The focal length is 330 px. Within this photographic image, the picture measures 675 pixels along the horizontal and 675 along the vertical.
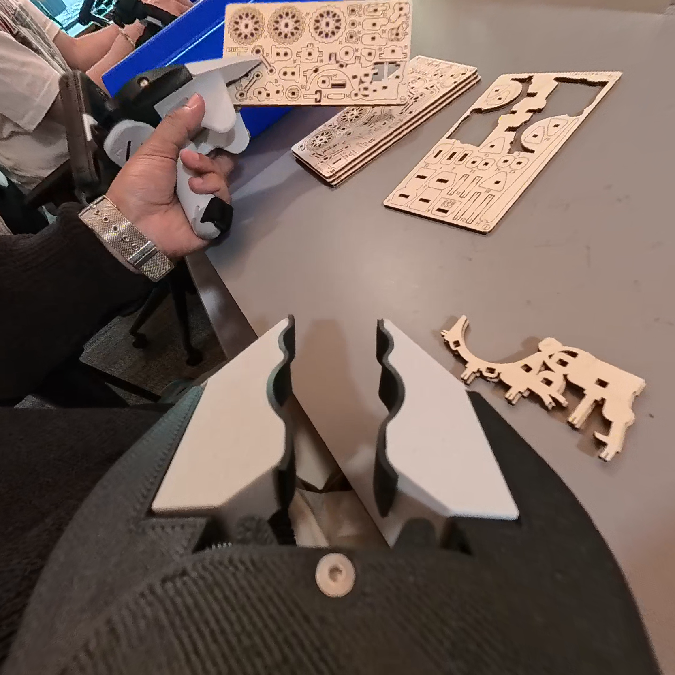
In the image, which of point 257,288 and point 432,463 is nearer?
point 432,463

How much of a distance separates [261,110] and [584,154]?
13.88 inches

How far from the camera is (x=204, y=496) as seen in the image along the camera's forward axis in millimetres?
64

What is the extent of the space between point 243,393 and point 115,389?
1568mm

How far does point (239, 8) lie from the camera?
11.68 inches

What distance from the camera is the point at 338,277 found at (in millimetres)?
242

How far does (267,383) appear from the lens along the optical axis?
9.4 centimetres

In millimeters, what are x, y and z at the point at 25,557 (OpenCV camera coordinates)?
(-141, 100, 144)

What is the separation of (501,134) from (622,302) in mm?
166

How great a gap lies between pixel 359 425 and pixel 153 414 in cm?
16.4

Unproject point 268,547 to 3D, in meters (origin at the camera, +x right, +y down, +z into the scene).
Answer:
(-0.011, 0.035, 0.052)

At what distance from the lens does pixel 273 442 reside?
0.247ft

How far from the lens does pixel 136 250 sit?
0.873ft

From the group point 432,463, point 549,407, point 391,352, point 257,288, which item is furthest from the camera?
point 257,288

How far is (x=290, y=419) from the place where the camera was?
20.1 cm

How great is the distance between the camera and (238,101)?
30.1 centimetres

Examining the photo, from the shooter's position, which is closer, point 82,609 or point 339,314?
point 82,609

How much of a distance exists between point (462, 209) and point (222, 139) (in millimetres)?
228

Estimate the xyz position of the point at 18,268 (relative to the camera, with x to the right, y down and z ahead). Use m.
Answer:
(-0.250, -0.053, 0.258)

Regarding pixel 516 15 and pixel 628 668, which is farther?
pixel 516 15

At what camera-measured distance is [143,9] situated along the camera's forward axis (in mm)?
627

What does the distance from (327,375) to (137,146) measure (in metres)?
0.267

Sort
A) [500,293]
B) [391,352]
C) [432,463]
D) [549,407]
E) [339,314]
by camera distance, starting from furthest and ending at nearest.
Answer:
[339,314] > [500,293] > [549,407] > [391,352] > [432,463]
